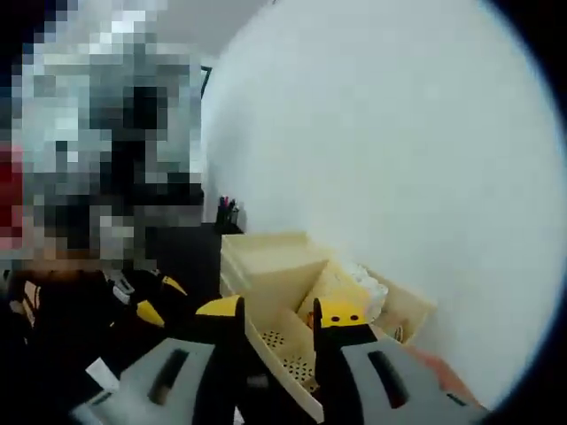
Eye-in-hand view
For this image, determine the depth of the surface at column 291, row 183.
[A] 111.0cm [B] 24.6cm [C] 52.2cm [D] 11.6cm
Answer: [C] 52.2cm
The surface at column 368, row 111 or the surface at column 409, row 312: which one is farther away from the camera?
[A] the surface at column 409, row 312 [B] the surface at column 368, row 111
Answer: [B] the surface at column 368, row 111
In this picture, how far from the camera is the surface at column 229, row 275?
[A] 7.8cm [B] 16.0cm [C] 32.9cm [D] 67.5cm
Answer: [C] 32.9cm
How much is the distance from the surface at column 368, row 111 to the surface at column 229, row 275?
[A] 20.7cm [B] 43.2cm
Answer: [B] 43.2cm
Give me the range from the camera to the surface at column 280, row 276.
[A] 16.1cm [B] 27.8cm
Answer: [B] 27.8cm
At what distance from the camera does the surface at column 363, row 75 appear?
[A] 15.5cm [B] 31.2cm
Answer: [B] 31.2cm
